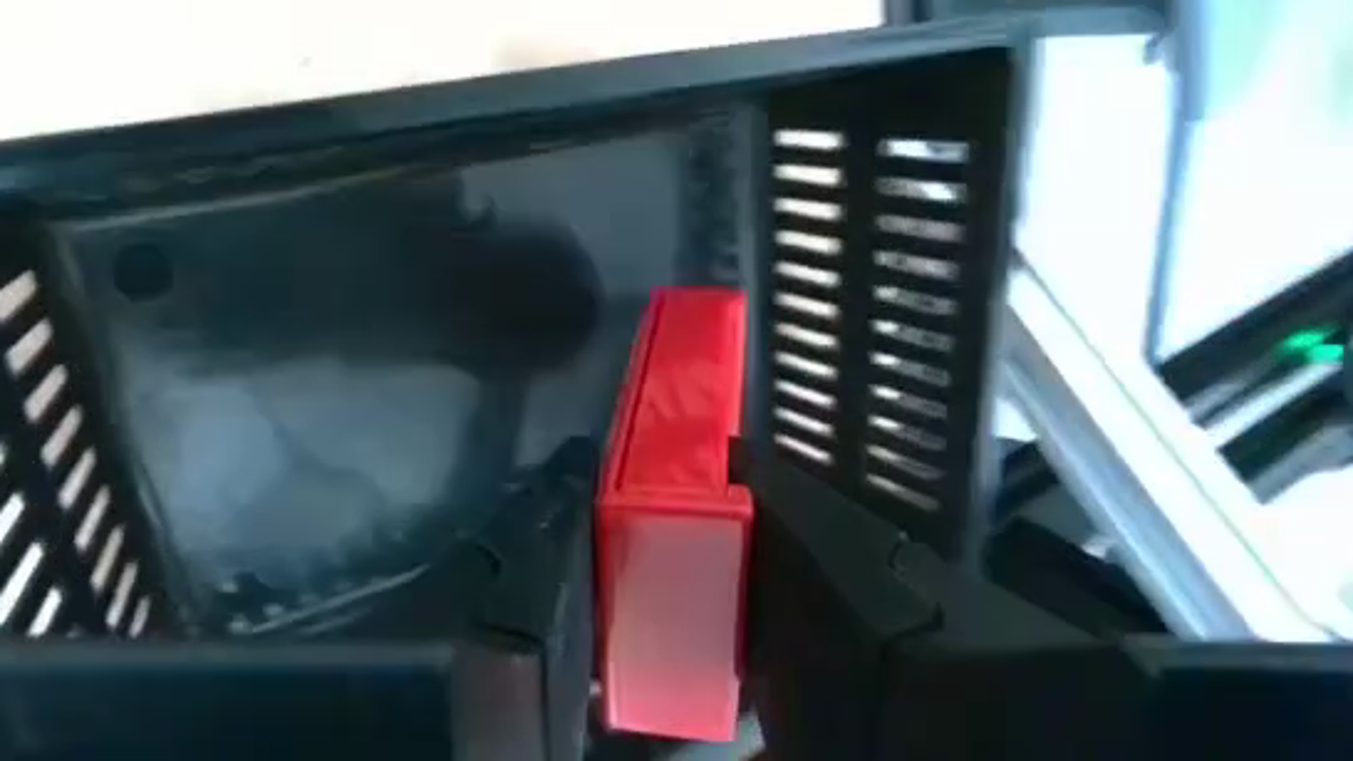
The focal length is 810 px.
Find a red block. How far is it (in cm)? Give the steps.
Pixel: (672, 504)
Edges: (598, 514), (752, 514)
Apparent size = 752 - 598 = 154 px
Real size ≈ 1.6 cm
Depth = focal length * real size / apparent size = 810 * 1.6 / 154 = 8.4 cm
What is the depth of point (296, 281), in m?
0.121
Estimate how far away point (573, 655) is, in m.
0.074
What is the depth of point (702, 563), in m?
0.082
